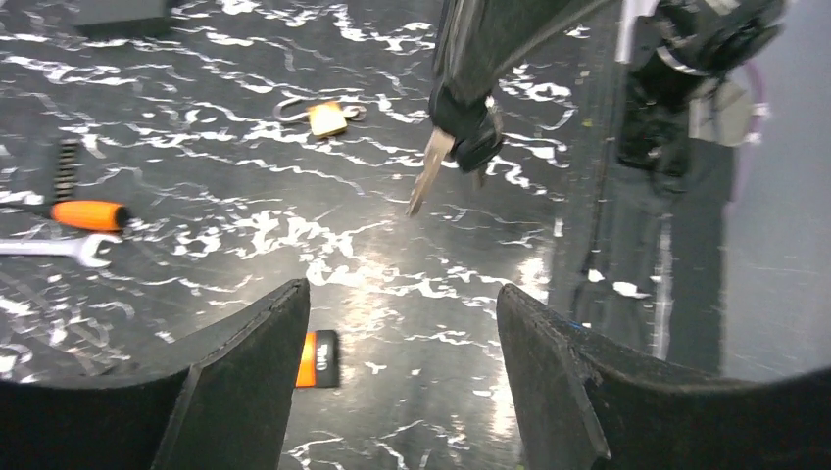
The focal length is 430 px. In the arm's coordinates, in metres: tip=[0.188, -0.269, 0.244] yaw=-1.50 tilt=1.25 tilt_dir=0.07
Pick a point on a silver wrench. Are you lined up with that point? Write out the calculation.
Silver wrench: pixel (53, 248)
Going straight down, the gripper lands at: (407, 357)
Offset right in the picture ≈ -0.336 m
Offset up in the picture ≈ 0.098 m
Picture right, in the arm's axes = (cos(yaw), sin(yaw)) = (cos(-1.50), sin(-1.50)) = (0.071, -0.997)
Picture up, in the arm's axes = (-sin(yaw), cos(yaw)) = (0.997, 0.071)
Move = offset right * picture right + offset up * picture up = -0.336 * (0.071, -0.997) + 0.098 * (0.997, 0.071) = (0.074, 0.342) m
New position = tip + move = (0.188, -0.269) + (0.074, 0.342) = (0.262, 0.073) m
Distance to move = sqrt(0.074^2 + 0.342^2) = 0.350 m
Lined up (within 0.02 m)? 0.350 >= 0.02, so no
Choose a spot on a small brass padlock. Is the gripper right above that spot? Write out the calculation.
Small brass padlock: pixel (327, 117)
Going straight down, the gripper lands at: (407, 357)
Offset right in the picture ≈ -0.082 m
Offset up in the picture ≈ 0.238 m
Picture right, in the arm's axes = (cos(yaw), sin(yaw)) = (cos(-1.50), sin(-1.50)) = (0.071, -0.997)
Picture up, in the arm's axes = (-sin(yaw), cos(yaw)) = (0.997, 0.071)
Move = offset right * picture right + offset up * picture up = -0.082 * (0.071, -0.997) + 0.238 * (0.997, 0.071) = (0.231, 0.099) m
New position = tip + move = (0.188, -0.269) + (0.231, 0.099) = (0.419, -0.170) m
Distance to move = sqrt(0.231^2 + 0.099^2) = 0.251 m
Lined up (within 0.02 m)? 0.251 >= 0.02, so no
